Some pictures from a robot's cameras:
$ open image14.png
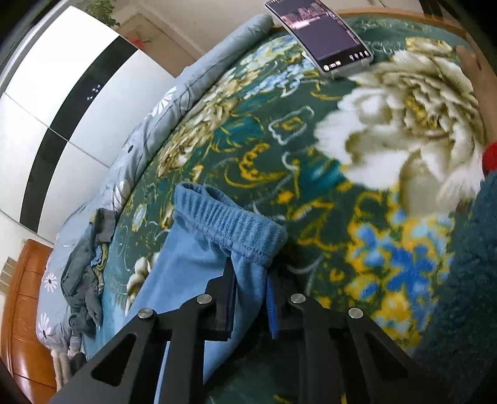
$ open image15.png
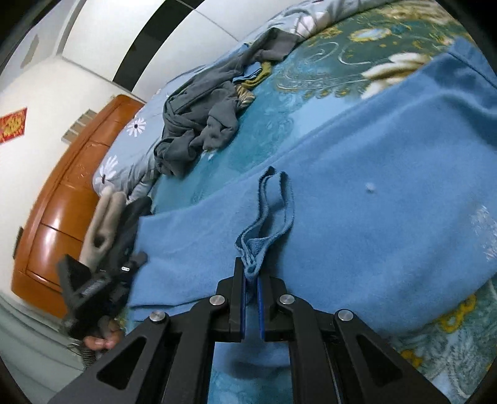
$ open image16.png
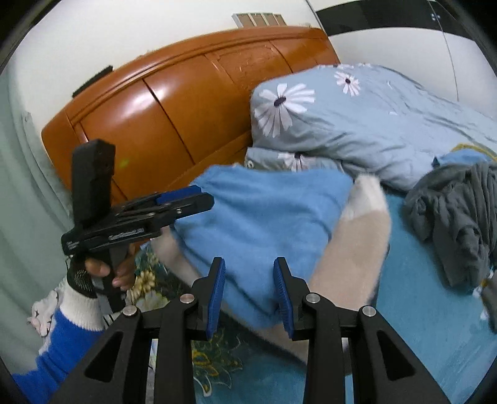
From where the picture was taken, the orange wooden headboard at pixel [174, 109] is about 52.8 centimeters away.
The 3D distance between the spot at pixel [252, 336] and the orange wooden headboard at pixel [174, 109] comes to 65.4 centimeters.
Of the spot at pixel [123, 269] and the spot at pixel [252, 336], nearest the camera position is the spot at pixel [123, 269].
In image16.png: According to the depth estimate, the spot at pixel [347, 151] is 41.4 centimeters from the camera.
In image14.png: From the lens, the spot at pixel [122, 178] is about 44.1 centimeters away.
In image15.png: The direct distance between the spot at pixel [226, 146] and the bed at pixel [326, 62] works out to 22.0 centimeters.
